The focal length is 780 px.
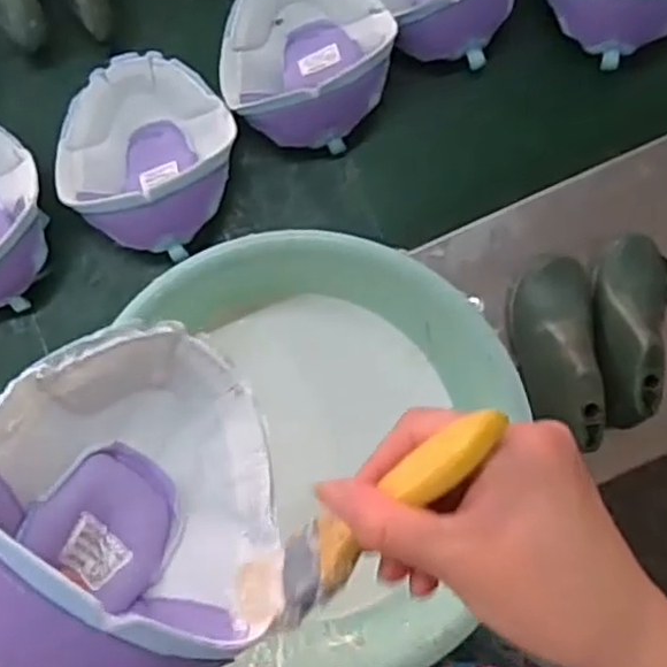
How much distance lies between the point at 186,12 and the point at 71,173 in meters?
0.185

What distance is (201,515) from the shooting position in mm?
355

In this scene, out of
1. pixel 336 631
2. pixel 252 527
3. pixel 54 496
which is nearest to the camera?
pixel 54 496

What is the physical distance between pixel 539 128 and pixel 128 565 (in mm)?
545

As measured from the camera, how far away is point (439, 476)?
28.3cm

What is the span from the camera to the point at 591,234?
2.239ft

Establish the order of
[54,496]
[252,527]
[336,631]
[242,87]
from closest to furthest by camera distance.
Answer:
[54,496] → [252,527] → [336,631] → [242,87]

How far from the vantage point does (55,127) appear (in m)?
0.657

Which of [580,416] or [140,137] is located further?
[140,137]

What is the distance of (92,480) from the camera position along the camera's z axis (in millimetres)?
327

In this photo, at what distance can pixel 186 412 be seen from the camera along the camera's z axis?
1.243 ft

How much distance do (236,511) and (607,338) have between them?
0.394m

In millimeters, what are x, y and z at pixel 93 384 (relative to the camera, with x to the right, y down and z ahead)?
(-108, 23, 340)

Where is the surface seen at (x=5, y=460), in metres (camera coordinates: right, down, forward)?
(-0.129, 0.050, 0.294)

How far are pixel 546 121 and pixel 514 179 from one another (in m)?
0.056

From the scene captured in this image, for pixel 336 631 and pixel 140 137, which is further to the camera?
pixel 140 137

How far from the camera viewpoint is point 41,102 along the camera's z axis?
667 millimetres

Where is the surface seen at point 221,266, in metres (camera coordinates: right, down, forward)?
(-0.079, -0.047, 0.539)

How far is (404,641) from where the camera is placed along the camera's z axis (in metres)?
0.539

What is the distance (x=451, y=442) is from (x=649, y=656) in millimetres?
97

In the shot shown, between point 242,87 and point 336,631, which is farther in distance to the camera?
point 242,87

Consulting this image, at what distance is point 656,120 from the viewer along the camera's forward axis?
2.362ft

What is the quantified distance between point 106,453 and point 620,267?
1.536ft
